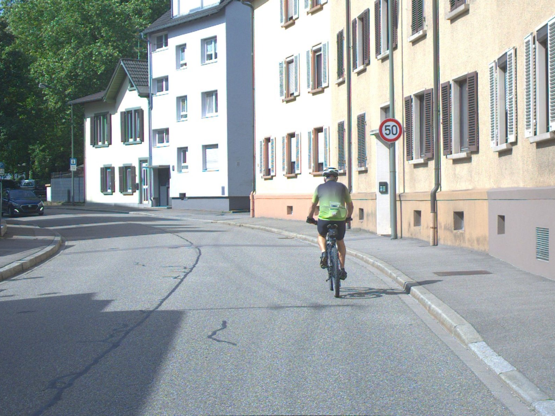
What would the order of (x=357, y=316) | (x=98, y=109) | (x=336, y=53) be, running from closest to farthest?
(x=357, y=316) < (x=336, y=53) < (x=98, y=109)

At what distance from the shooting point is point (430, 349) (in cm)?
1137

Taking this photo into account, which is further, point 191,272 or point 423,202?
point 423,202

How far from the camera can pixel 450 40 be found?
25.4m

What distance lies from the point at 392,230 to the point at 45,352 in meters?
21.2

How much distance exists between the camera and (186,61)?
65894 mm

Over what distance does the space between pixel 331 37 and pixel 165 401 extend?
109ft

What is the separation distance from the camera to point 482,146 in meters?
22.7

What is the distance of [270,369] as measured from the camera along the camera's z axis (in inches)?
394

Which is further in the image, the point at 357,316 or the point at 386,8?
the point at 386,8

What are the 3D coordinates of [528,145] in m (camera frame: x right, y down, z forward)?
(4.02, -1.00, 19.00)

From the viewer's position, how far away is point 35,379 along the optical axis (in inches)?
379

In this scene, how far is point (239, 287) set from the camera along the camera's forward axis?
18073mm

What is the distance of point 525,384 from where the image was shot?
910 centimetres

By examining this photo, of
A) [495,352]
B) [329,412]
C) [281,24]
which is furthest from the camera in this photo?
[281,24]

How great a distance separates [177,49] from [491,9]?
46568mm

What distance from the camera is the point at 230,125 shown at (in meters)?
61.6

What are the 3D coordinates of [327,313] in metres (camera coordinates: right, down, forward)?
(0.62, 1.28, 14.59)

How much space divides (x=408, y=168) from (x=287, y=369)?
19706 mm

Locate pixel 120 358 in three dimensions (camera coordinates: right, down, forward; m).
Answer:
(-1.38, 1.32, 10.52)

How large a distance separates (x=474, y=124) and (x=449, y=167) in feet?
5.04

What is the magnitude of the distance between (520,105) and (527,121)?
435 mm

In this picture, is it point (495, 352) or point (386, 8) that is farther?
point (386, 8)
